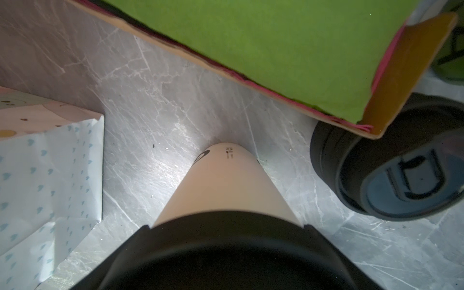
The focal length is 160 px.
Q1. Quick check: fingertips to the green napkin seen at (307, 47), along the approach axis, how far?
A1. The green napkin seen at (307, 47) is 4.2 cm ahead.

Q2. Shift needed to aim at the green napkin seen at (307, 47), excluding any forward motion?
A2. Shift 4.4 cm right and 9.1 cm up.

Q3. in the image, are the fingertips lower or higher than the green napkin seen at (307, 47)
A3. The fingertips are lower in the image.

